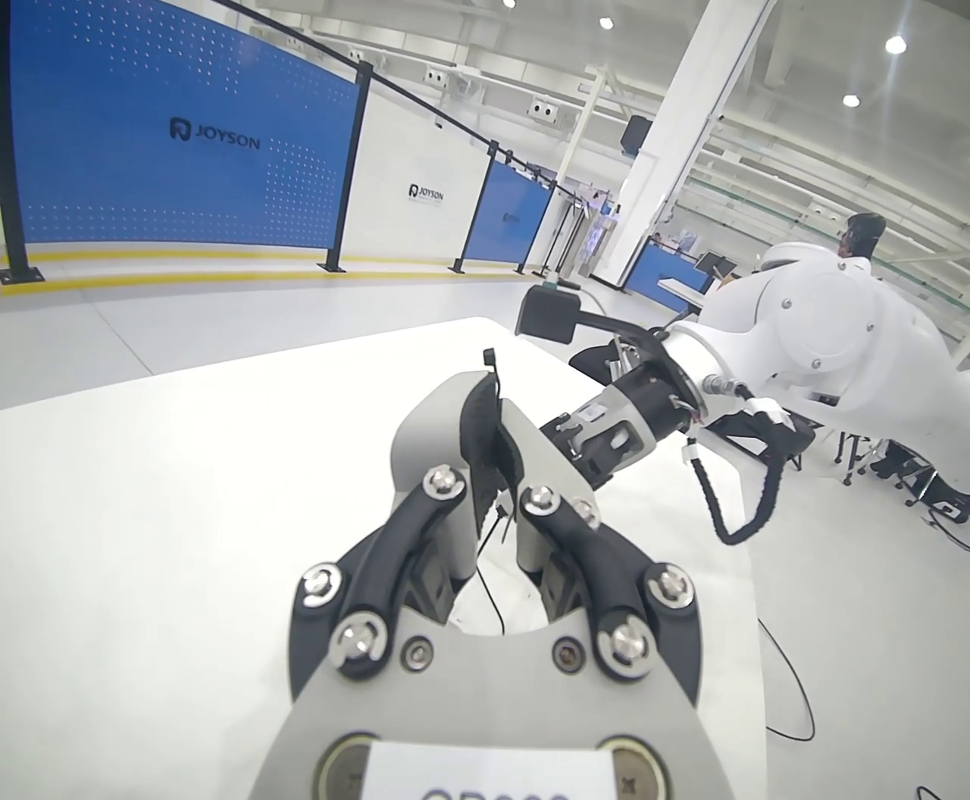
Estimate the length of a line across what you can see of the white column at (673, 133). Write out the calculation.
Real span ≈ 65.6 cm
Edge pixels: (652, 123), (701, 146)
Apparent span = √((701 - 652)² + (146 - 123)²) = 54 px
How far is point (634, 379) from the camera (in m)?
0.266
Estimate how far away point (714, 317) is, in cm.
27.6
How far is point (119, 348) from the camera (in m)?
1.146
